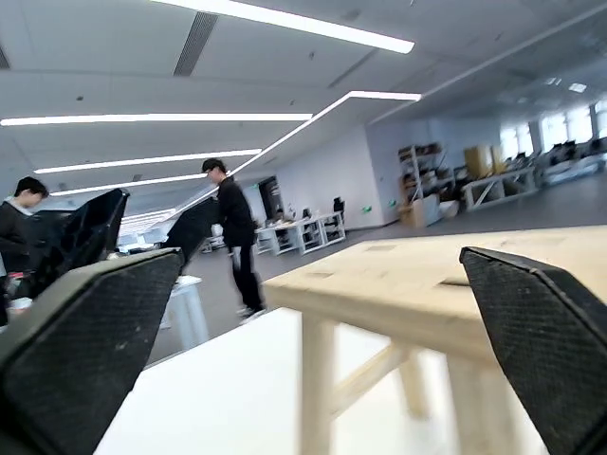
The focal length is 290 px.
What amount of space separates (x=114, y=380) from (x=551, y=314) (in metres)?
0.099

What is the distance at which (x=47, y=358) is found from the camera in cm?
5.2

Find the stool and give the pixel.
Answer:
(408,285)

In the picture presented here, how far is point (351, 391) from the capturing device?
239 mm

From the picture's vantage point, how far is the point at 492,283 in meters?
0.084

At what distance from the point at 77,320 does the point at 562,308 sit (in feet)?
0.324

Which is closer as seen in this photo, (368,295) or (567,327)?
(567,327)

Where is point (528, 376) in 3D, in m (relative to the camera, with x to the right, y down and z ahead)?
(0.051, 0.033, 0.069)

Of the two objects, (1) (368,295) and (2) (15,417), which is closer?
(2) (15,417)

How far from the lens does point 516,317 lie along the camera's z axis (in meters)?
0.073

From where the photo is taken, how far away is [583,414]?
0.176 ft

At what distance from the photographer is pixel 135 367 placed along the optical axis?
74 mm

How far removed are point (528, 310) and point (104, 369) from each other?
0.323ft

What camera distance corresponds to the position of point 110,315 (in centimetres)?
6.6

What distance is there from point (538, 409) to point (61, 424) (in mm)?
102

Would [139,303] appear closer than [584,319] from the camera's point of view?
No

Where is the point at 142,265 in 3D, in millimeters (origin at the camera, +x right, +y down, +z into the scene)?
(-45, 7, 76)

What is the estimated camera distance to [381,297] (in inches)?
6.28
